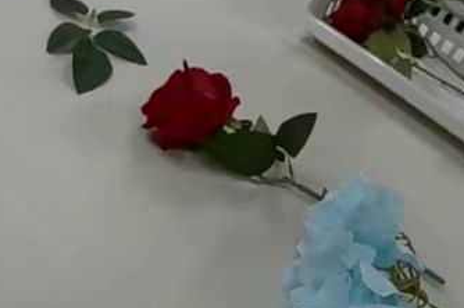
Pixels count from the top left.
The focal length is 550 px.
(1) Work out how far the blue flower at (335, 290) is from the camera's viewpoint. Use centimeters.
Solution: 38.0
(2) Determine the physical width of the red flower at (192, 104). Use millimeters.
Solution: 81
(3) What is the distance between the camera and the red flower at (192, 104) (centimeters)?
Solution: 44.3
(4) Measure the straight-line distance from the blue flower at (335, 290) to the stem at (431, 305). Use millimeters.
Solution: 102
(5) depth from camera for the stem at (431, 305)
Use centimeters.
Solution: 43.4
